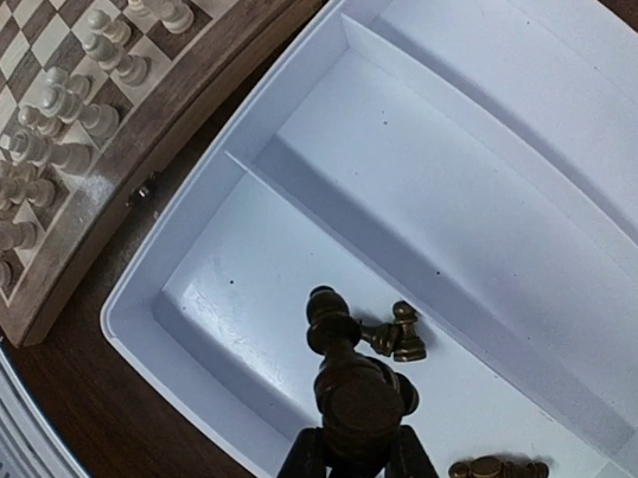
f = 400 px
Q: Work out how far the surface at (299, 84) is from the camera's viewpoint.
1: 88 mm
2: 178 mm
A: 2
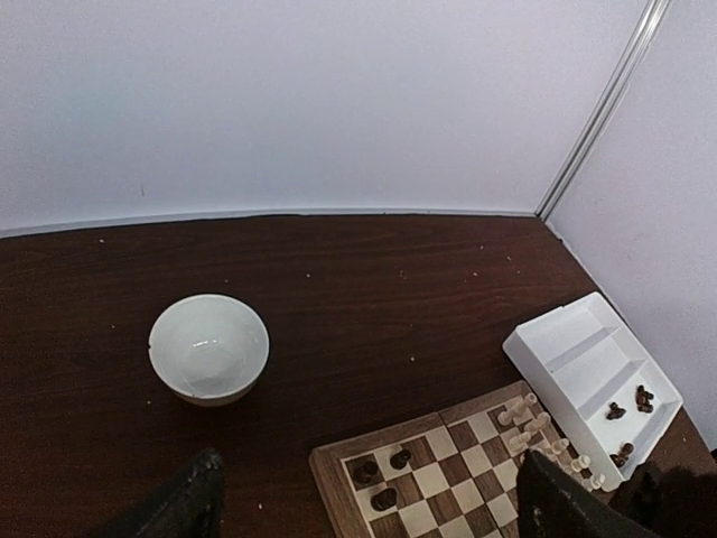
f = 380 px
Q: Work out how far the bowl near (210, 348) is from the camera's viewpoint.
1: 370 mm
2: 759 mm
A: 1
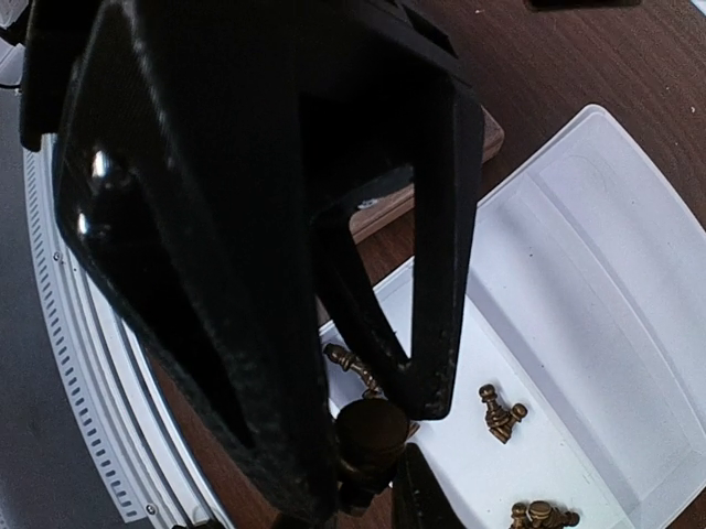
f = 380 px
Q: Work out how far the round-headed dark chessman near (370, 432) is from the camera's viewpoint.
1: 153 mm
2: 38 mm
3: 76 mm
A: 3
